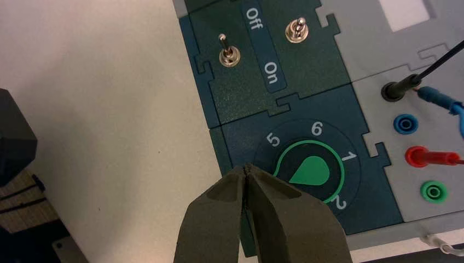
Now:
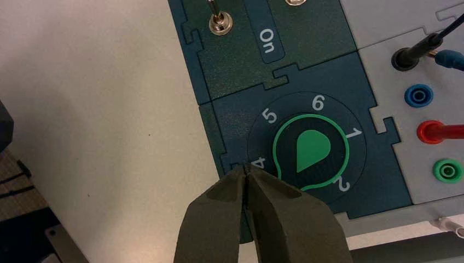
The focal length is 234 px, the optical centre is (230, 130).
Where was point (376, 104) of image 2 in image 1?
[368, 131]
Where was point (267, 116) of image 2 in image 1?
[271, 140]
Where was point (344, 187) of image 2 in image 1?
[342, 205]
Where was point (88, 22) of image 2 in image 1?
[105, 46]
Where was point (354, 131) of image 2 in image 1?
[349, 154]
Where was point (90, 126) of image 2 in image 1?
[102, 143]
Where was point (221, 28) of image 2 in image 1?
[230, 61]
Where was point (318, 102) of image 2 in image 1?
[316, 128]
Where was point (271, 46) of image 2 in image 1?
[275, 78]
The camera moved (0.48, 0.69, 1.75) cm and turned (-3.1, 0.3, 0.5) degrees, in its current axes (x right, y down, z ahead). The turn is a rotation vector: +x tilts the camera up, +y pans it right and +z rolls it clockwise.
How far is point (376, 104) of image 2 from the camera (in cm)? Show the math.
Same point in image 1: (368, 131)
Lens distortion: small
Corrected for the turn = (368, 131) rotated by (3.1, -0.3, -0.5) degrees = (366, 117)
Disparity in y = 117 - 104 = 13 px
Pixels from centre = 117 - 130 = -13 px
Depth = (focal length * move down - pixels from centre * move ahead) / disparity = (234 * 0.69 - (-13) * 1.75) / 13 = (161.46 - (-22.75)) / 13 = 184.21 / 13 = 14.2 cm
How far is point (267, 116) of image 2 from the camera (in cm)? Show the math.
Same point in image 1: (271, 140)
Lens distortion: small
Corrected for the turn = (271, 140) rotated by (3.1, -0.3, -0.5) degrees = (270, 127)
Disparity in y = 127 - 116 = 11 px
Pixels from centre = 127 - 130 = -3 px
Depth = (focal length * move down - pixels from centre * move ahead) / disparity = (234 * 0.69 - (-3) * 1.75) / 11 = (161.46 - (-5.25)) / 11 = 166.71 / 11 = 15.2 cm
